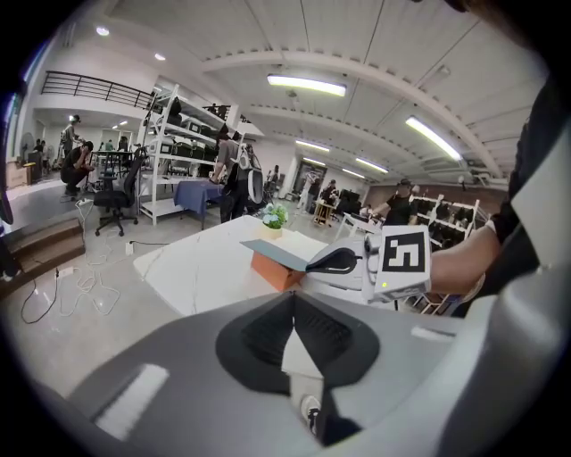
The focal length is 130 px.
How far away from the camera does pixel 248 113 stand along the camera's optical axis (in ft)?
10.420

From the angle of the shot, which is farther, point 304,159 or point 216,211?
point 304,159

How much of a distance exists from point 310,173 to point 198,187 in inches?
163.50

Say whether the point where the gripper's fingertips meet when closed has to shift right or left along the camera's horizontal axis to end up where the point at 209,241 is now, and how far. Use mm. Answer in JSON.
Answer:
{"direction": "left", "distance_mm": 316}

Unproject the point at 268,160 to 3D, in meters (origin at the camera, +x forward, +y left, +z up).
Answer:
(5.251, 0.799, 2.808)

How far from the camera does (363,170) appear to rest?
4557 mm

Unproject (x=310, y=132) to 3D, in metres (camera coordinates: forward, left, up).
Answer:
(3.965, -0.738, 3.204)

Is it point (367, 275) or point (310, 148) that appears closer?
point (367, 275)

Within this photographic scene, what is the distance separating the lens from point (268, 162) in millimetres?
5287

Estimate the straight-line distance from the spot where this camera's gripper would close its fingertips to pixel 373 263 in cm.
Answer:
12.5

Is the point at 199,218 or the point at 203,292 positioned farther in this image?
the point at 199,218

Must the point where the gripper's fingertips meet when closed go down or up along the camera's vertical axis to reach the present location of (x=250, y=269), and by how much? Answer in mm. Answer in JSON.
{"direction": "down", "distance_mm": 84}

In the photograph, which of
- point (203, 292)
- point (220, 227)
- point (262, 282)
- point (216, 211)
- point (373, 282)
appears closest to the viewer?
point (373, 282)

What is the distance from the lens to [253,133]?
488.9 cm

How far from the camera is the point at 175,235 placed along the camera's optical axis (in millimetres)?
1525

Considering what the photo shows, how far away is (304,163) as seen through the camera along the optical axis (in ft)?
16.463

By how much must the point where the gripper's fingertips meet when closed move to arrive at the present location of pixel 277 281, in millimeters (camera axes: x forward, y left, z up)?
(259, 37, -102)

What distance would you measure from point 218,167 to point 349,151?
4761 mm

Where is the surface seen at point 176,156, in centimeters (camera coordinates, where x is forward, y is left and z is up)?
(151.9, 166.2, 105.2)

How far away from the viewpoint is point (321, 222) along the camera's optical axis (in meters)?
4.392

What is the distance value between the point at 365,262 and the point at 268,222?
1.496ft

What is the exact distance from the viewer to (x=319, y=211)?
13.486 ft

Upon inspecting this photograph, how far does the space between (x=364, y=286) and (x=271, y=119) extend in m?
4.955

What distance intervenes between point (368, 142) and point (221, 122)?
351.6 cm

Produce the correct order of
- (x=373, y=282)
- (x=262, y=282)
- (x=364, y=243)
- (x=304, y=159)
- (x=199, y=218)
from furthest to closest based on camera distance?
(x=304, y=159), (x=199, y=218), (x=262, y=282), (x=364, y=243), (x=373, y=282)

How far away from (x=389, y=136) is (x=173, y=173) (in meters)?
4.912

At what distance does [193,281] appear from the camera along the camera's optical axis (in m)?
0.294
